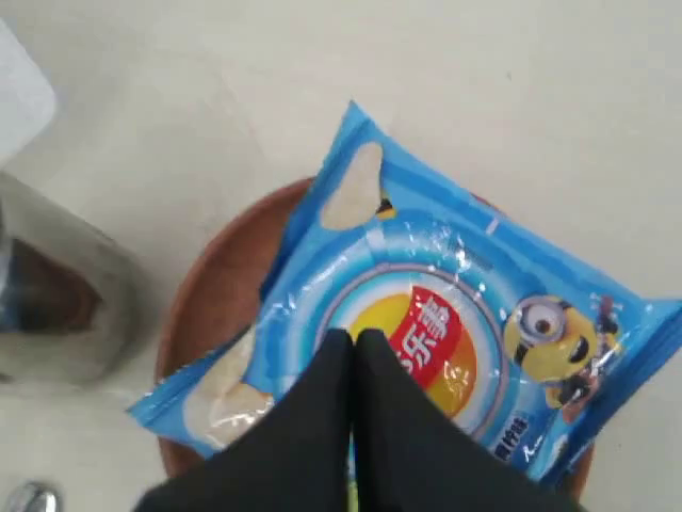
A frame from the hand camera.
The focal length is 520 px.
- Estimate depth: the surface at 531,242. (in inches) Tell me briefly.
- The depth of the surface at 531,242 is 6.2 in.
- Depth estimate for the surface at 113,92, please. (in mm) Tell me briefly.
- The estimated depth of the surface at 113,92 from the camera is 238 mm.
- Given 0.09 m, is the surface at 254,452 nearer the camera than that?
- yes
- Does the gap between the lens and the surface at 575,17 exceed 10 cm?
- yes
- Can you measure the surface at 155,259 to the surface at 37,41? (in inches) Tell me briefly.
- The distance of the surface at 155,259 from the surface at 37,41 is about 4.9 in.
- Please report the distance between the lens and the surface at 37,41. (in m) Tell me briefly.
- Seen from the camera, the surface at 37,41 lies at a depth of 0.248 m.
